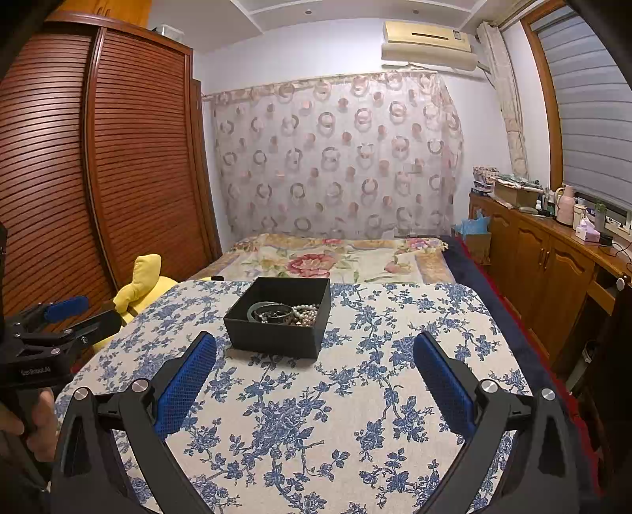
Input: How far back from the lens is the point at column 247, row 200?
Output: Around 2.26 meters
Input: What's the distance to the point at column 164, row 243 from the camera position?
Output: Around 1.05 meters
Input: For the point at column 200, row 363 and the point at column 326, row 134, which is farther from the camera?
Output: The point at column 326, row 134
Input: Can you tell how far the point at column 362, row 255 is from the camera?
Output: Around 1.34 meters
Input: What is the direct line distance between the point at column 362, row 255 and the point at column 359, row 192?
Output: Around 0.96 meters
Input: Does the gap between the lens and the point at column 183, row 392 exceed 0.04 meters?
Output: Yes
